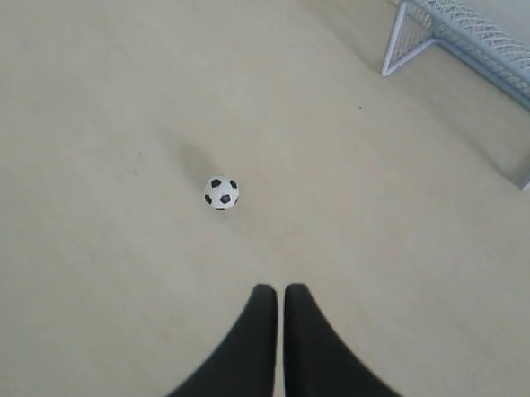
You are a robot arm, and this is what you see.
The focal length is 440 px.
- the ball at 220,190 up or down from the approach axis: down
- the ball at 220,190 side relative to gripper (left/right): left
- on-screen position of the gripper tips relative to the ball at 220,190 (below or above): below
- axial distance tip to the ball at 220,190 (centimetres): 29.8
